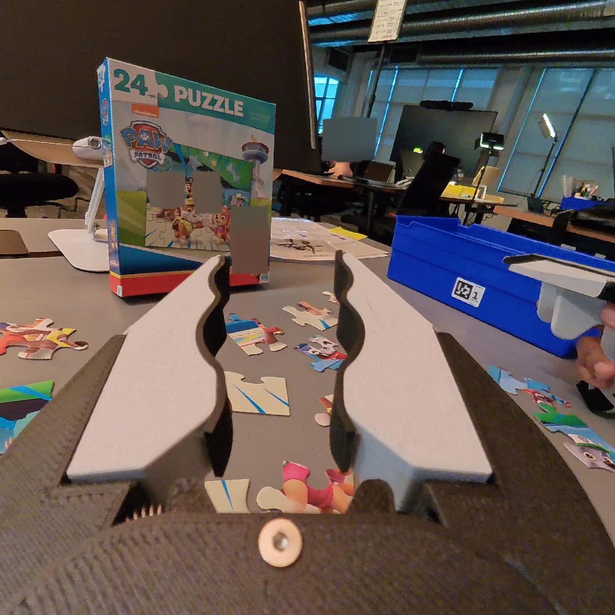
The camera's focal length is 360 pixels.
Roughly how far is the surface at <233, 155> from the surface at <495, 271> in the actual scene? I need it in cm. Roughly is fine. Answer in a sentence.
It's about 36cm.
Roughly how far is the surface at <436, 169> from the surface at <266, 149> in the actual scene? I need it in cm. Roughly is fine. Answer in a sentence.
It's about 227cm.
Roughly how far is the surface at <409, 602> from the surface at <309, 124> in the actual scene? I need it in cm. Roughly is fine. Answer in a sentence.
It's about 59cm.
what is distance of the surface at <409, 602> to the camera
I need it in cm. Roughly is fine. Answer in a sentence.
I'd say 5cm.
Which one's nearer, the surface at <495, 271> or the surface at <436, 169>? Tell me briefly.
the surface at <495, 271>
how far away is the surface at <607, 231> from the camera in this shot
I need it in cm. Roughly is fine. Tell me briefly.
Roughly 141cm from the viewpoint.
